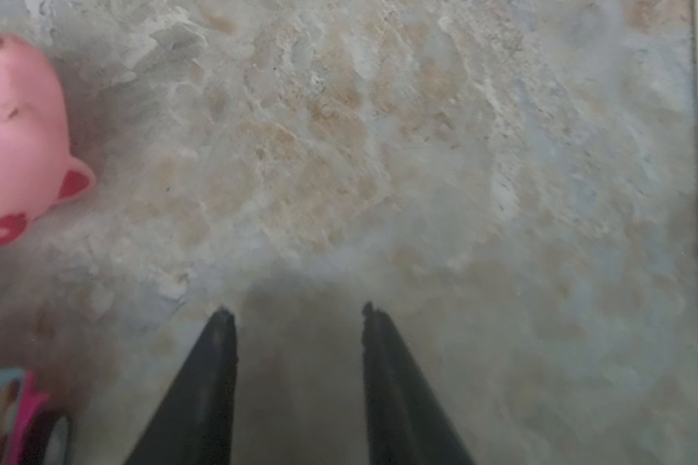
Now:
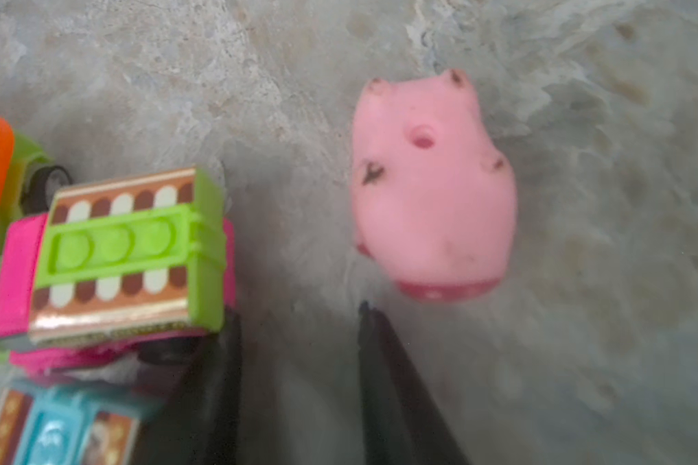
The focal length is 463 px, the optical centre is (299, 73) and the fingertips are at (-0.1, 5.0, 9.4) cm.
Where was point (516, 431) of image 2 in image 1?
[104, 338]
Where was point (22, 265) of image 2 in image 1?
out of view
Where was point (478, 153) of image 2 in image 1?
[0, 106]
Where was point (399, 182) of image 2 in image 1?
out of view
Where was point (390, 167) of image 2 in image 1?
out of view
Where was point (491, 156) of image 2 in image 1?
[9, 107]
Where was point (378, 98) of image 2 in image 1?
out of view
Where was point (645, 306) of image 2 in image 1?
[218, 200]
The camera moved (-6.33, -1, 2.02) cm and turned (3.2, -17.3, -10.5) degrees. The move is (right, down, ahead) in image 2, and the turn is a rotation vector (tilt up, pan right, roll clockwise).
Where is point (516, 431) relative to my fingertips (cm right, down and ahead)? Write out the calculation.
Match in image 1: (104, 338)
Lens distortion: small
Without the rotation = (104, 338) rotated by (-3.2, 17.3, 10.5) degrees = (207, 322)
Parallax in x = 207 - 516 = -309 px
Pixels from centre = 207 - 299 = -92 px
Depth = (focal length * move right - pixels from centre * move ahead) / parallax = (463 * (-6.33) - (-92) * 2.02) / (-309) = (-2930.79 - (-185.84)) / (-309) = -2744.95 / (-309) = 8.9 cm
Right of the camera ~ 4.2 cm
Down from the camera ~ 6.5 cm
From the fingertips = (right, down, depth) - fingertips = (4.2, 6.5, 8.9) - (-0.1, 5.0, 9.4) = (4.3, 1.5, -0.5) cm
Would closing now pinch that exact spot? maybe
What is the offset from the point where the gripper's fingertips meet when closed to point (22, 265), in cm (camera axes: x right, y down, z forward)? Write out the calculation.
Match in image 1: out of view, so can't triangulate
Estimated depth ~ 8.4 cm
Right of the camera ~ -5.0 cm
Down from the camera ~ 3.2 cm
From the fingertips = (right, down, depth) - fingertips = (-5.0, 3.2, 8.4) - (-0.1, 5.0, 9.4) = (-4.9, -1.8, -1.0) cm
Would closing now pinch that exact spot? no
